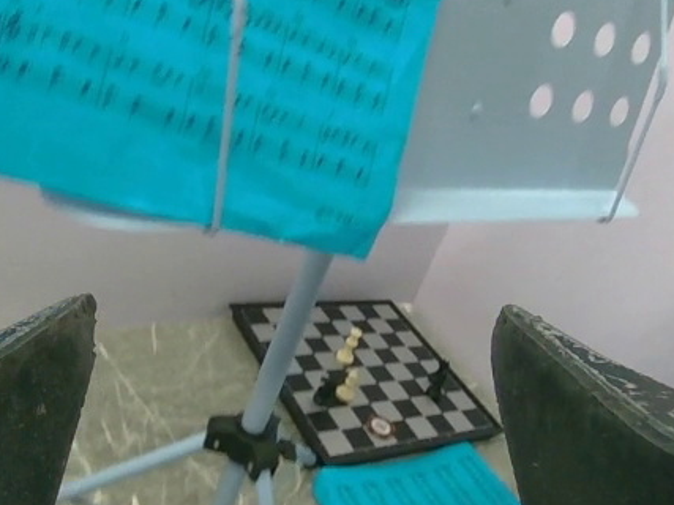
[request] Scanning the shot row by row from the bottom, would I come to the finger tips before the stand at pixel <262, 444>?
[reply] No.
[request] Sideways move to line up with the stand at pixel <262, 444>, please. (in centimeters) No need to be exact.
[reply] I'd say 4 cm left.
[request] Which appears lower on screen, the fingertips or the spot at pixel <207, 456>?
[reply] The spot at pixel <207, 456> is lower in the picture.
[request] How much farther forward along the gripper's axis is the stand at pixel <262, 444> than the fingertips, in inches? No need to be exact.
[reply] About 5 in along the axis.
